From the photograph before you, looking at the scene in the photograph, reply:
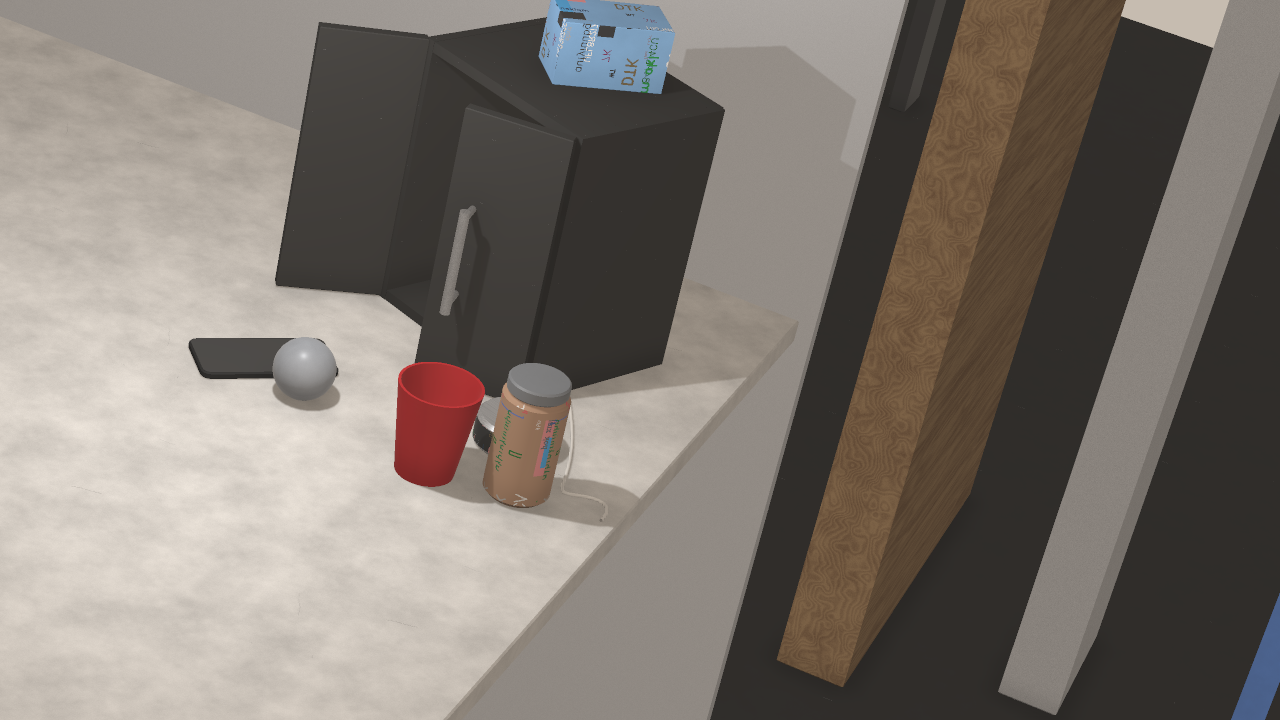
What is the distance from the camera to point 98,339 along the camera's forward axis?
119.66 inches

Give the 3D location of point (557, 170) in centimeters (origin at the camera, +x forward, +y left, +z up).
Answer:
(296.9, 8.5, 19.6)

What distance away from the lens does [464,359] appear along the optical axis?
121.83 inches

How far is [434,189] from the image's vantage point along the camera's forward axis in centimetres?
321.4

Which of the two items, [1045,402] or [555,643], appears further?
[1045,402]

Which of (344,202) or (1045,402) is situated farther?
(1045,402)

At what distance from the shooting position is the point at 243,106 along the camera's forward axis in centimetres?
365.8

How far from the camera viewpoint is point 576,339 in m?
3.120

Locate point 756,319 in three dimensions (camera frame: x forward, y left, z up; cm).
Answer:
(339.9, -13.8, 4.8)

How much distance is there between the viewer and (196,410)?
9.704ft

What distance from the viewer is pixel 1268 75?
3983 millimetres

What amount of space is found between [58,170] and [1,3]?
481 millimetres

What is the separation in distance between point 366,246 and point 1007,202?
1.304 metres

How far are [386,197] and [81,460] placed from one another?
526 millimetres

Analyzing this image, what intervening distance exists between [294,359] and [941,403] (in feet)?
5.154

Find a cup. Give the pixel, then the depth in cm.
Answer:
[434,420], 287.4 cm

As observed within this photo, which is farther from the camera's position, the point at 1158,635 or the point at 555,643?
the point at 1158,635

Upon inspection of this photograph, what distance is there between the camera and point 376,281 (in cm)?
324.0
